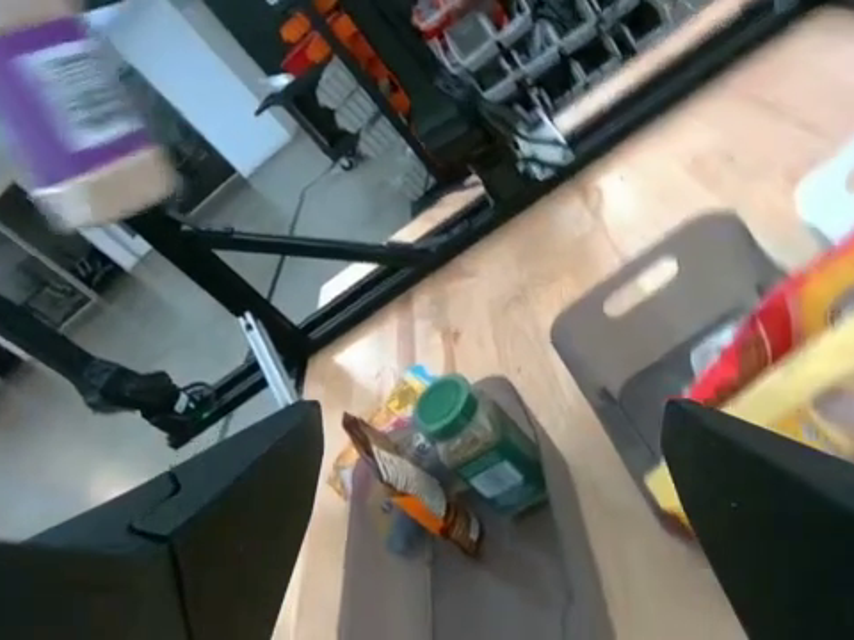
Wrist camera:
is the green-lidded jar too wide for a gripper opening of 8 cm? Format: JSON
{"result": false}
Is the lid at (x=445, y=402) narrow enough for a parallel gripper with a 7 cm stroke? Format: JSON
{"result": true}
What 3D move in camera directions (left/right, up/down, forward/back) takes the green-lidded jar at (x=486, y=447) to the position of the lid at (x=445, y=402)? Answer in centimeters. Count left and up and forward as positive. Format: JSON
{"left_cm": 2.5, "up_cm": 2.8, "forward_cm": -0.1}
